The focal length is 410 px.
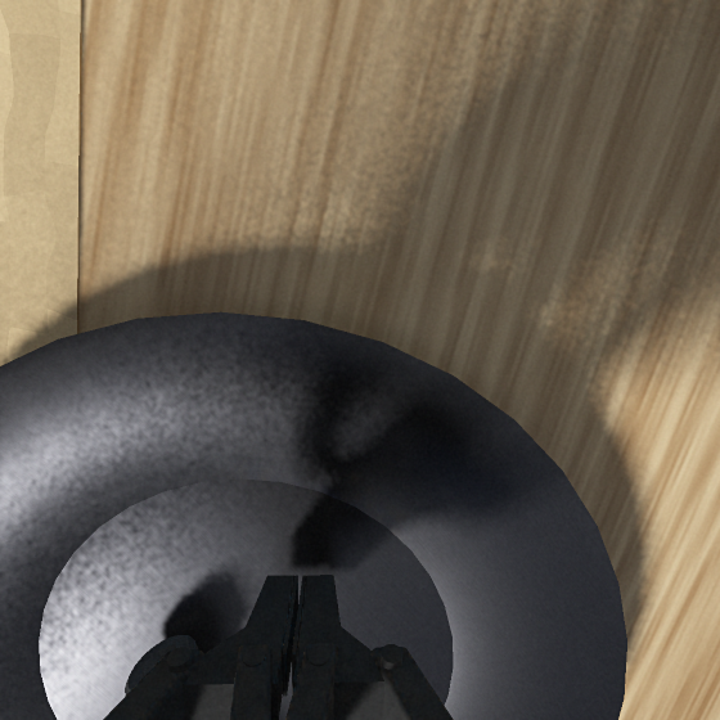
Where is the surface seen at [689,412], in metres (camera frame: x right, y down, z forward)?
(0.094, 0.015, 0.118)

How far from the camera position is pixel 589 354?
0.373 ft

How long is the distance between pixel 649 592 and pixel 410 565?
7.8 cm

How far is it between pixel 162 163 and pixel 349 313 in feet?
0.19

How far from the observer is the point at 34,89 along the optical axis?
9.7 cm

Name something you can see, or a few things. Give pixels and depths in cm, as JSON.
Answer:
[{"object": "plate", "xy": [295, 481], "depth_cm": 11.3}]

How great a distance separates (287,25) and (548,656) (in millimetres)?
179

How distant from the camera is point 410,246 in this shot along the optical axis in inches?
4.21

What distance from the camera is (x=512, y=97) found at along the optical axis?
101mm

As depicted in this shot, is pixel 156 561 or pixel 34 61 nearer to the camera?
pixel 34 61

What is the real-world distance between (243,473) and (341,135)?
0.09 meters

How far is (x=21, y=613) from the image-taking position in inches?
4.60

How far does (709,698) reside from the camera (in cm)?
13.7

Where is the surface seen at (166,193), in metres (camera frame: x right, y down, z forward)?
(-0.048, -0.042, 0.103)

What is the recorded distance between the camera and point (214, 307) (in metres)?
0.11

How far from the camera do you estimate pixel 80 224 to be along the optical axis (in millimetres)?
104
